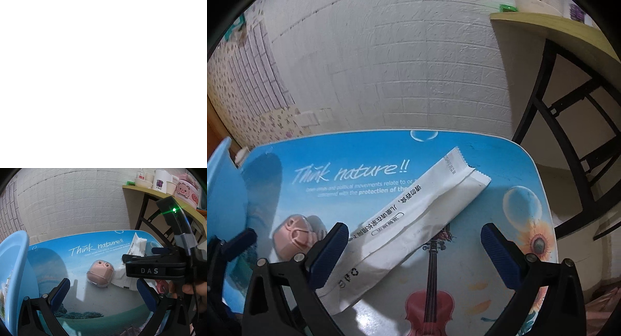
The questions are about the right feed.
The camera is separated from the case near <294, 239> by 3.7in.
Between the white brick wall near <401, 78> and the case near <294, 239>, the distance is 22.7in.
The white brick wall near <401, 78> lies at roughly 19.4in from the camera.
